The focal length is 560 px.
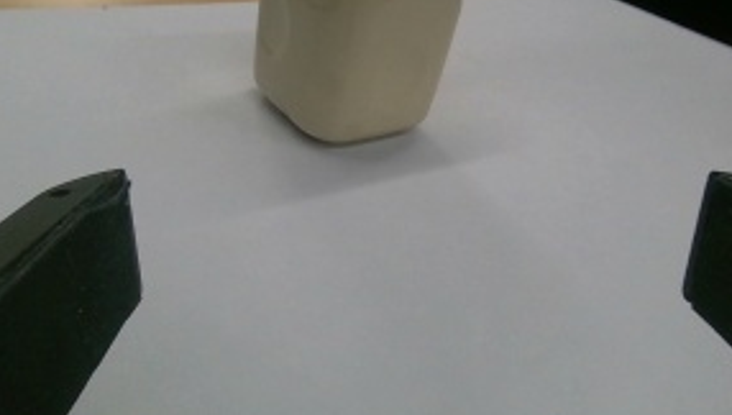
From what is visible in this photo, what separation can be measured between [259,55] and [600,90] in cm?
27.4

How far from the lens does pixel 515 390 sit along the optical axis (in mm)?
187

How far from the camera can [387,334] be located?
194mm

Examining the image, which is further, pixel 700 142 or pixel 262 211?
pixel 700 142

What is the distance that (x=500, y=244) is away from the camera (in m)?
0.247

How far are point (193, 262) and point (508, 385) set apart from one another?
11.7 cm

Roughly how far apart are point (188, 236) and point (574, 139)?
24.5 centimetres

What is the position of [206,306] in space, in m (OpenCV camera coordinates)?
(-0.054, 0.033, 0.188)

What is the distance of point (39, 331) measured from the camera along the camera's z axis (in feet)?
0.216

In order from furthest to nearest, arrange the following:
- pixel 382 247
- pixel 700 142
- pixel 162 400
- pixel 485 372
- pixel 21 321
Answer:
pixel 700 142
pixel 382 247
pixel 485 372
pixel 162 400
pixel 21 321

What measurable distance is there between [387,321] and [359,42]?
0.121m

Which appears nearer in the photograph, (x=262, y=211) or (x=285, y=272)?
(x=285, y=272)

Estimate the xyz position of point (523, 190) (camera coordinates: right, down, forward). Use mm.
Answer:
(80, -9, 287)

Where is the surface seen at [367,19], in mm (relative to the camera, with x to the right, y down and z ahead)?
(0, -81, 236)

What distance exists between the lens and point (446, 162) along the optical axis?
29.5cm

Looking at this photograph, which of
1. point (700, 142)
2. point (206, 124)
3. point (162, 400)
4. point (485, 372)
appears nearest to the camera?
point (162, 400)

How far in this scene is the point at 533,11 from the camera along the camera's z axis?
22.19 inches

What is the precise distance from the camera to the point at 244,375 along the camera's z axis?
171 mm

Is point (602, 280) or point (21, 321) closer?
point (21, 321)

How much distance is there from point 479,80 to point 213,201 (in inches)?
9.32

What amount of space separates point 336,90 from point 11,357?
0.209 m

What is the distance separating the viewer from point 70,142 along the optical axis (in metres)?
0.244

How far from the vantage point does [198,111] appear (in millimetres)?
286
